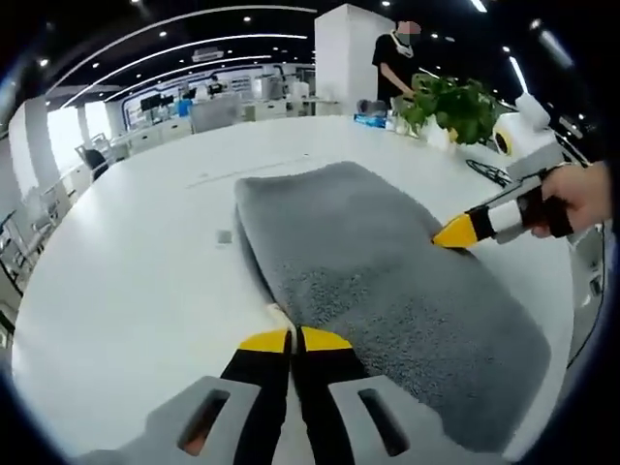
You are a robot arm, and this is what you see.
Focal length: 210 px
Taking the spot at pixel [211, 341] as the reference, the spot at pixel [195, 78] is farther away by 393cm.
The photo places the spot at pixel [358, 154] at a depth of 41cm.
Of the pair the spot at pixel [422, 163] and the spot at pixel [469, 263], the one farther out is the spot at pixel [422, 163].
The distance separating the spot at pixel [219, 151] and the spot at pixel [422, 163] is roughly 49cm.
